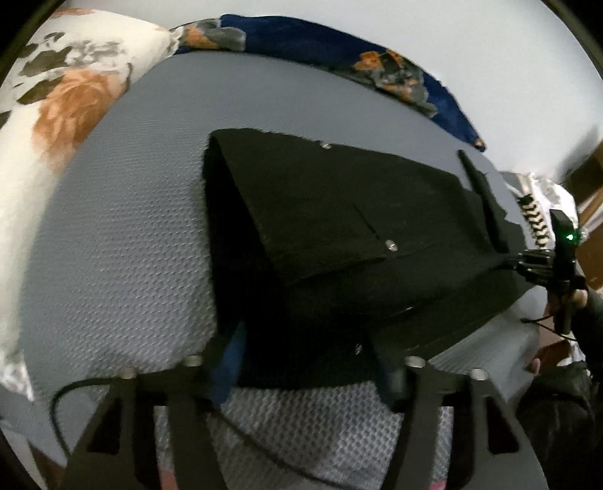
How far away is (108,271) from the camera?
12.6 centimetres

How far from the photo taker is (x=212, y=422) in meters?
0.109

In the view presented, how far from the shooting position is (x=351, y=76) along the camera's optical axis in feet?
1.389

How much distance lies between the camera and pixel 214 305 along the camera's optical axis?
14.6 centimetres

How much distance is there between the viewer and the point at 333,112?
31.3cm

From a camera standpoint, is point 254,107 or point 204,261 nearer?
point 204,261

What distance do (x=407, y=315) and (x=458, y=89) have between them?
79.1 cm

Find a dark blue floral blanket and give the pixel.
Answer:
(339, 49)

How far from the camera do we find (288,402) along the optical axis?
0.130m

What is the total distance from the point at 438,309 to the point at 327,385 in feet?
0.410

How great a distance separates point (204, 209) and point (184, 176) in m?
0.043

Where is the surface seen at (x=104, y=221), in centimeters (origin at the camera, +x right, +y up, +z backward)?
(-16.1, 2.7, -13.8)

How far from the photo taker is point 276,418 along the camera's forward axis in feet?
0.401

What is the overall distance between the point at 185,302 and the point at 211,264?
3.3 cm

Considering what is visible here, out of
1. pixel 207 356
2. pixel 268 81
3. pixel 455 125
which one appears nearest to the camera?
pixel 207 356

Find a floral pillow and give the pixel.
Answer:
[57, 94]

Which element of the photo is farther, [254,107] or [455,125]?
[455,125]

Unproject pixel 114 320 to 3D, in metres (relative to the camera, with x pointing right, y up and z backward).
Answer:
(-0.127, -0.045, -0.115)

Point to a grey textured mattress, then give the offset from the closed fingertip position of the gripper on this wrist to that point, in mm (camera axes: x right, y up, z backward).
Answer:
(132, 234), offset (-130, 50, -14)

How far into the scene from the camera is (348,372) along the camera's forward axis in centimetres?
14.2
